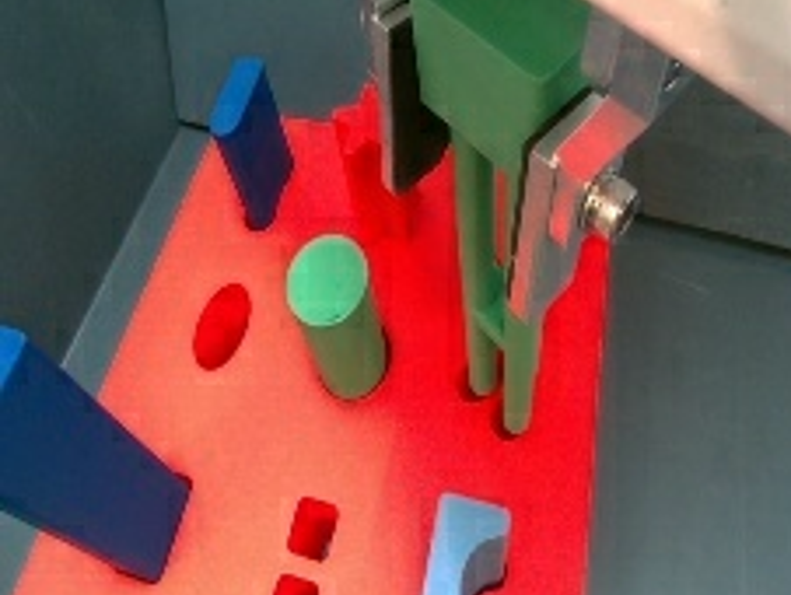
Quick check: the green cylinder at <327, 285> wider than 2 centimetres? -> Yes
How far is it from the green cylinder at <327, 285> over to the red board at <257, 432>? (Unit: centimeters) -> About 7.0 centimetres
